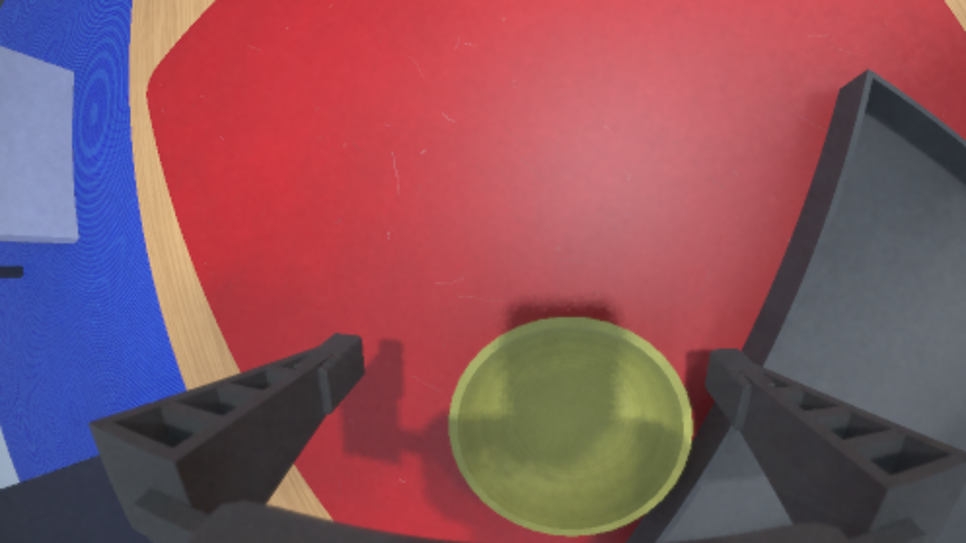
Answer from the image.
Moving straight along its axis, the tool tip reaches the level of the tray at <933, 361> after 1 cm.
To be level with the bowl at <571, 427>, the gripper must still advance 2 cm.
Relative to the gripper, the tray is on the right.
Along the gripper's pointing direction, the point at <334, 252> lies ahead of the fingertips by 5 cm.
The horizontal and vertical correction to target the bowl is 1 cm to the right and 4 cm down.
